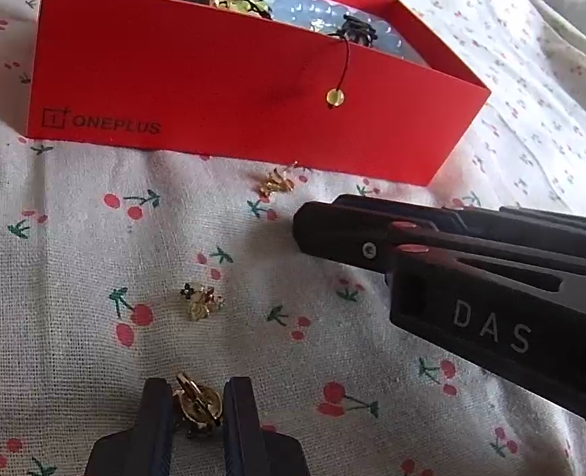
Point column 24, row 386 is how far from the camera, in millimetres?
roughly 98 mm

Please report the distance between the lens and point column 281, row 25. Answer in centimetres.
roughly 15 cm

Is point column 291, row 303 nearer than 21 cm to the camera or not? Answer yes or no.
yes

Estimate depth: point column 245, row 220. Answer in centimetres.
roughly 17 cm

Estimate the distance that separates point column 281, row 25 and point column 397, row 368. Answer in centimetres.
roughly 11 cm

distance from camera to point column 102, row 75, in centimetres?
roughly 14 cm

